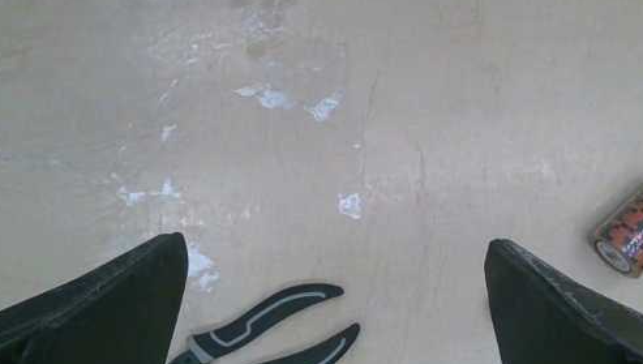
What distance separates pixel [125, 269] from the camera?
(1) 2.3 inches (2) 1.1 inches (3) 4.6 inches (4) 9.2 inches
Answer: 3
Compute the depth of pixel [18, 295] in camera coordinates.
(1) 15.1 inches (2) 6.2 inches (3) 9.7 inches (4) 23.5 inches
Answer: 1
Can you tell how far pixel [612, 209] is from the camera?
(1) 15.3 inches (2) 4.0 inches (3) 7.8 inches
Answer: 1
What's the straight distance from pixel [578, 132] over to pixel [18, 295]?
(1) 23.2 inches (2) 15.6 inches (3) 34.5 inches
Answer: 2
